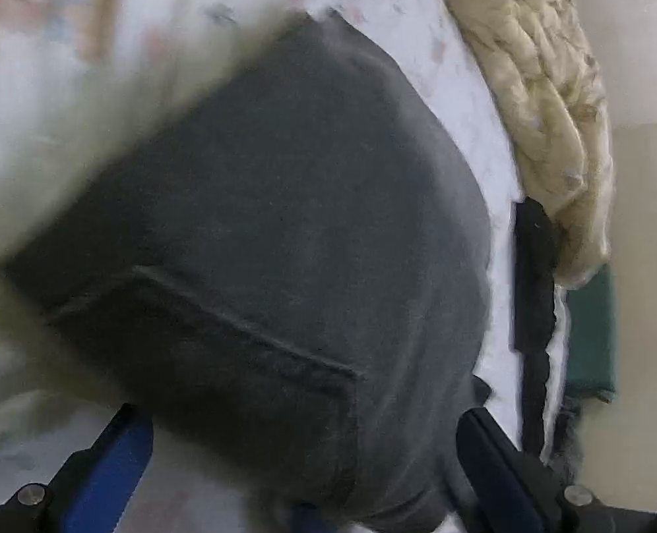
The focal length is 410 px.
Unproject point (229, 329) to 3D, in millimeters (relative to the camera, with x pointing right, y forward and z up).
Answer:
(-24, 97, -15)

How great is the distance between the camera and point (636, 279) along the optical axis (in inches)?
44.74

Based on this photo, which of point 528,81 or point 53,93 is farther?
point 528,81

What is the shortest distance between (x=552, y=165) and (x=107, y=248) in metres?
0.875

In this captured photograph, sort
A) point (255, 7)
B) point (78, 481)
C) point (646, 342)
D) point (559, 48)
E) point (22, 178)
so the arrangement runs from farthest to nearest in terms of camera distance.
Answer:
point (646, 342) > point (559, 48) > point (255, 7) > point (22, 178) > point (78, 481)

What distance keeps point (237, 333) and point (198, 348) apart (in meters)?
0.011

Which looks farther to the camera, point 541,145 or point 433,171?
point 541,145

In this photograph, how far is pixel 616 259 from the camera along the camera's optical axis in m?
1.217

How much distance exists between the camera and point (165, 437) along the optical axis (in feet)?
0.433

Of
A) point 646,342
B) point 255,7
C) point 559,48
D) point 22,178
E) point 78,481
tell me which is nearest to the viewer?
point 78,481

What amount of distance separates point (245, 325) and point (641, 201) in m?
1.762

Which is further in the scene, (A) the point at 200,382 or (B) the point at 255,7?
(B) the point at 255,7

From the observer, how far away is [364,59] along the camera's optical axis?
0.631ft

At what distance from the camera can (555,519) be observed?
0.200 feet

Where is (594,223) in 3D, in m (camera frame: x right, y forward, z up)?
(0.610, 0.788, 0.110)

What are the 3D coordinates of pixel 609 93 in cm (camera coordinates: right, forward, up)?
(123.3, 135.1, 77.9)

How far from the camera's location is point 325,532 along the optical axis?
0.560ft

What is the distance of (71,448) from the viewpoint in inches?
3.94

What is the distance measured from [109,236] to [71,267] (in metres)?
0.011

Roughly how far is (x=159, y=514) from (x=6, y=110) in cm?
15.0

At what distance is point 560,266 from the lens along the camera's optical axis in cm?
94.6

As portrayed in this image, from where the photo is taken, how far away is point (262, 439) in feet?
0.371

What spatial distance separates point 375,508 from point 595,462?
1.215 m
